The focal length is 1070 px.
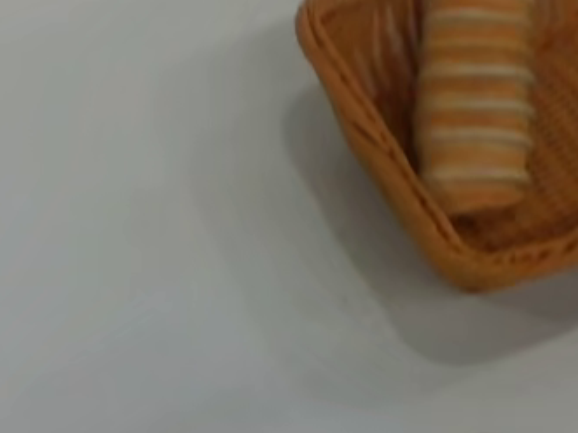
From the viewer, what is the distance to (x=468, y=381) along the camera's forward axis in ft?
1.807

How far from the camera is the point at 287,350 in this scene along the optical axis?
56.0 centimetres

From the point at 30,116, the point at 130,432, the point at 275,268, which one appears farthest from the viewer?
the point at 30,116

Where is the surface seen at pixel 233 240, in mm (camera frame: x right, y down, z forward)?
(-31, 13, 596)

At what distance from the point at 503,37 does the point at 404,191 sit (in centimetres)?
11.7

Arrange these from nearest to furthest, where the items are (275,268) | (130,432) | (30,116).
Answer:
(130,432)
(275,268)
(30,116)

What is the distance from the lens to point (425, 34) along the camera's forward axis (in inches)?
23.00

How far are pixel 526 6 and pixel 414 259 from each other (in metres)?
0.148

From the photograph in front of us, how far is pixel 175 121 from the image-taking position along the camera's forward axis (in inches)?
25.17

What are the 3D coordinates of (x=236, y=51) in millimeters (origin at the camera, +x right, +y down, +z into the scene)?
(-32, -102, 668)

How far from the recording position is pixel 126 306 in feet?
1.881

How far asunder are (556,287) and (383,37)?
168 millimetres

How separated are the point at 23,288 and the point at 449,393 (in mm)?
234

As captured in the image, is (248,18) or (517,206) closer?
(517,206)

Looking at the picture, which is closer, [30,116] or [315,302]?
[315,302]

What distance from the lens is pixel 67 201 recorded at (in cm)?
60.9

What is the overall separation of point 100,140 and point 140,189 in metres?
0.043

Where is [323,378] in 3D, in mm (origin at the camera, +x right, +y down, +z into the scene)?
(18, 84, 551)

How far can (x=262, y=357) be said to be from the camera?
55.8 centimetres

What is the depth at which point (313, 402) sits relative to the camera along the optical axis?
54.4 centimetres

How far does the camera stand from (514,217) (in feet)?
1.938

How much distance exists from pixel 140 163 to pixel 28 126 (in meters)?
0.072
